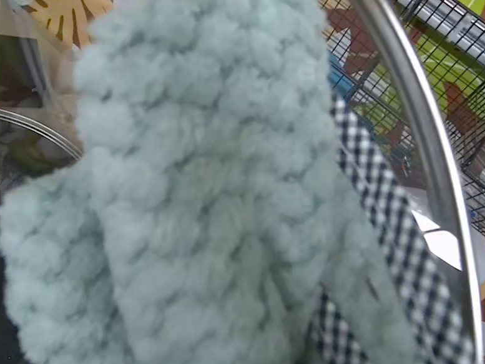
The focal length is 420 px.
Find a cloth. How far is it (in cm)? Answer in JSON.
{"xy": [183, 251], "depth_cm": 6.4}
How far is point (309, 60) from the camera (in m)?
0.071
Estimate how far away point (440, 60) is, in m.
0.499
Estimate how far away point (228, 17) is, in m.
0.067
